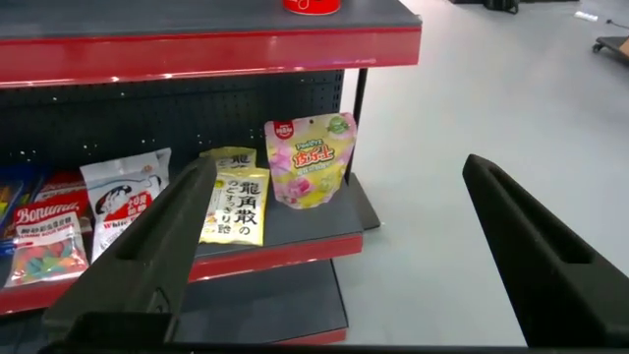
(1) From this vantage point, how far off is the spot at pixel (253, 231)? Tell me briefly.
Solution: Somewhere near 63.9cm.
(2) Of the spot at pixel (313, 15) and the spot at pixel (373, 171), which sits deeper in the scene? Tell me briefly.
Solution: Probably the spot at pixel (373, 171).
(3) What distance is the spot at pixel (71, 193) from the camera at? Tell me briefly.
Solution: 64.9cm or so.
(4) How far away does the spot at pixel (379, 274) sit from the point where this was shot? Tell me briefly.
Solution: The depth is 119.8cm.
(5) What is the depth value of the spot at pixel (437, 325)? Tell me briefly.
Solution: The spot at pixel (437, 325) sits about 108.4cm away.
